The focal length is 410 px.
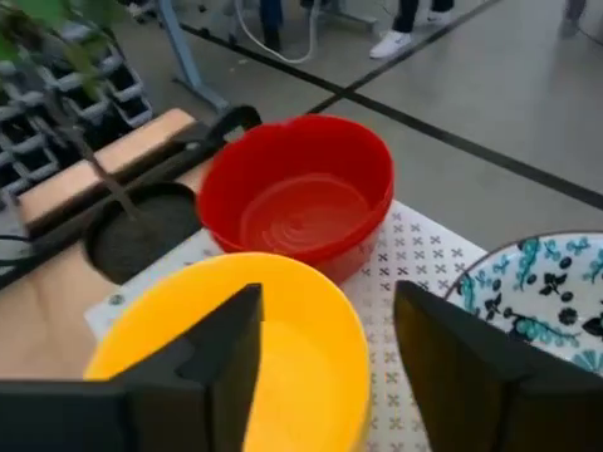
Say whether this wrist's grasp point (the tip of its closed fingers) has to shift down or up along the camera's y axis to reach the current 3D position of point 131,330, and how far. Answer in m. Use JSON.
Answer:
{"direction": "down", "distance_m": 0.028}

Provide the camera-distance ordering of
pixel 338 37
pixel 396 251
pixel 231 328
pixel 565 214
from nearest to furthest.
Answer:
pixel 231 328, pixel 396 251, pixel 565 214, pixel 338 37

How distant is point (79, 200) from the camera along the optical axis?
0.57 meters

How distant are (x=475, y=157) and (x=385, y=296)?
5.183 feet

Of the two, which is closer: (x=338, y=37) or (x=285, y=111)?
(x=285, y=111)

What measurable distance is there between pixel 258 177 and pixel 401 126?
1.72 m

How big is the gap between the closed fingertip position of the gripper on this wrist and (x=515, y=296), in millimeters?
93

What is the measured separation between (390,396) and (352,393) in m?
0.06

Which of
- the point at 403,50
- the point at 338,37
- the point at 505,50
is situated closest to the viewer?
the point at 505,50

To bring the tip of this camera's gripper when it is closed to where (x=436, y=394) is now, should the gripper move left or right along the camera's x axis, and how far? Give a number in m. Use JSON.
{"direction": "right", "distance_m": 0.021}

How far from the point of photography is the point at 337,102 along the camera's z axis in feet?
6.99

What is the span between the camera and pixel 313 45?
2.61 metres

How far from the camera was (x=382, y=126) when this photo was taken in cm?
191.3

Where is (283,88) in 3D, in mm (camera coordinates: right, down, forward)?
(-108, -794, 2354)

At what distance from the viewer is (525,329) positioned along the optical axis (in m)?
0.17

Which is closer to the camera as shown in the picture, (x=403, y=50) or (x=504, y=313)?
(x=504, y=313)

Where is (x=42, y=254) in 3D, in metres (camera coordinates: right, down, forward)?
(-0.339, 0.037, 0.515)

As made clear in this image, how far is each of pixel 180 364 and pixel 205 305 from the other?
140 millimetres

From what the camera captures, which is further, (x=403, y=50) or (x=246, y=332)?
(x=403, y=50)

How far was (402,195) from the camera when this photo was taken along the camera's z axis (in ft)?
5.20

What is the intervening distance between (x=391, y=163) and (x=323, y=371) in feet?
0.39

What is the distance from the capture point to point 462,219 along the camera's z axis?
1.45m

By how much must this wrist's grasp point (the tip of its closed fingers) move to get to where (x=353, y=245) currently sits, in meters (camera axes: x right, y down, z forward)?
(0.023, -0.008, 0.122)

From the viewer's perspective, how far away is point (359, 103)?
2074mm

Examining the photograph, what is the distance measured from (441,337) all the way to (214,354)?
0.143ft

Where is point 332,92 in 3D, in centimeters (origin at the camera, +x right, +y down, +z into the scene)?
(16.3, -72.1, 221.0)

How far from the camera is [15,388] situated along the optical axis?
34mm
